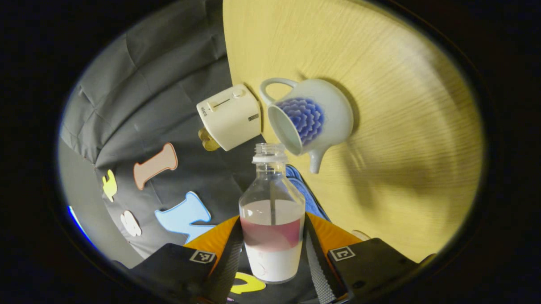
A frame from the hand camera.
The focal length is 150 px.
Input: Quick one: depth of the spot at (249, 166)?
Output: 559 mm
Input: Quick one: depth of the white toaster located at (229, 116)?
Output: 362 mm
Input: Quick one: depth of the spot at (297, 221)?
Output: 108 mm
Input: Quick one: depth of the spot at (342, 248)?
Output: 65 mm
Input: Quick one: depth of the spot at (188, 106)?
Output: 593 mm
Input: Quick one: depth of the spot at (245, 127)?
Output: 434 mm
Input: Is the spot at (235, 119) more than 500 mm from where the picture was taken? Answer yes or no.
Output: no
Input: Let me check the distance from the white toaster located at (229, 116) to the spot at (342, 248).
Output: 383 mm
